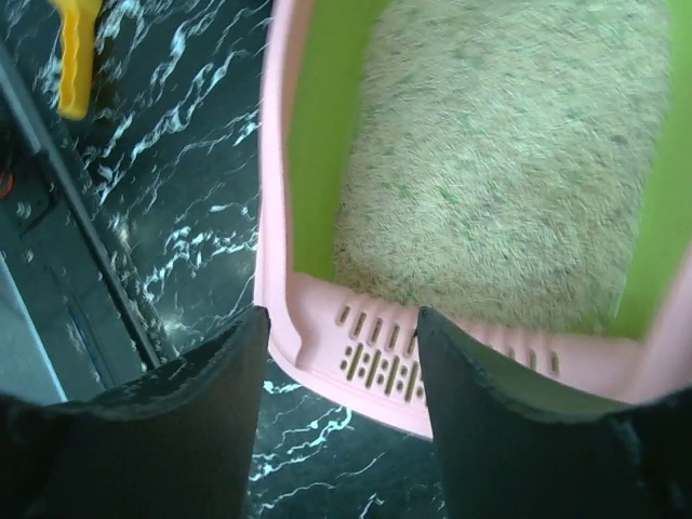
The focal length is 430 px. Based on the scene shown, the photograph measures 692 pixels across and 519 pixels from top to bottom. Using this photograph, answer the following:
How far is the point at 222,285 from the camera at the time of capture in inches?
16.49

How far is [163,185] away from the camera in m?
0.440

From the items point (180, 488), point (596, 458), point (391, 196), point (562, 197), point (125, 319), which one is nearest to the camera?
point (596, 458)

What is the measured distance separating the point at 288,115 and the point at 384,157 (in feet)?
0.400

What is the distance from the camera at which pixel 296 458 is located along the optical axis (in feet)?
1.296

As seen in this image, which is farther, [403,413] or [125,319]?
[125,319]

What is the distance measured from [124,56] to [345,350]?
41.1 centimetres

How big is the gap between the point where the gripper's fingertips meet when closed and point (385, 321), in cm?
13.1

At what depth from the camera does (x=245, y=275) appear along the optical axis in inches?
16.14

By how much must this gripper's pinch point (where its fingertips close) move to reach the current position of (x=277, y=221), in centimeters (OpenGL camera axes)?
(-4.4, 4.7, -12.0)

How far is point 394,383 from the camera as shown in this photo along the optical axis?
10.64 inches

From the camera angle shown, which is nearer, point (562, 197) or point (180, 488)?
point (180, 488)

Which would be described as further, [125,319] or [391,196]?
[125,319]

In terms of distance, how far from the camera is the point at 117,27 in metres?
0.458

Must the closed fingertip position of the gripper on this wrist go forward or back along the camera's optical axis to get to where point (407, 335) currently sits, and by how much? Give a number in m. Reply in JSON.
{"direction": "forward", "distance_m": 0.124}

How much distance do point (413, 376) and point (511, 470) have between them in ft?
0.678

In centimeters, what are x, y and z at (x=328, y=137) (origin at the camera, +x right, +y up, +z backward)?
(-1.6, 9.4, -31.6)

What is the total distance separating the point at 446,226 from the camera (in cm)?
33.3

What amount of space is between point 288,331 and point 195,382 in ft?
0.657

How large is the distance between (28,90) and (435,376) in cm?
61.6

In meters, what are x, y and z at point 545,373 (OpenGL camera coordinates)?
(0.113, -0.064, -0.244)

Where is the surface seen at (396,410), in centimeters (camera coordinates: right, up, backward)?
(2.9, -9.3, -26.9)

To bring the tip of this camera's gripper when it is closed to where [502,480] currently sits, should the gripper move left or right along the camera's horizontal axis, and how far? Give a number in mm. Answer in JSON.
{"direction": "right", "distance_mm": 27}

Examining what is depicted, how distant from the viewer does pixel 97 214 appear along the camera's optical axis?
472mm

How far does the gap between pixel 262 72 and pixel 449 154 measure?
0.659 ft

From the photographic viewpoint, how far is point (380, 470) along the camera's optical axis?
0.369 metres

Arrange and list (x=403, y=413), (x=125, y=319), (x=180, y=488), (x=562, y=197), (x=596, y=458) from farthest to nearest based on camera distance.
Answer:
(x=125, y=319), (x=562, y=197), (x=403, y=413), (x=180, y=488), (x=596, y=458)
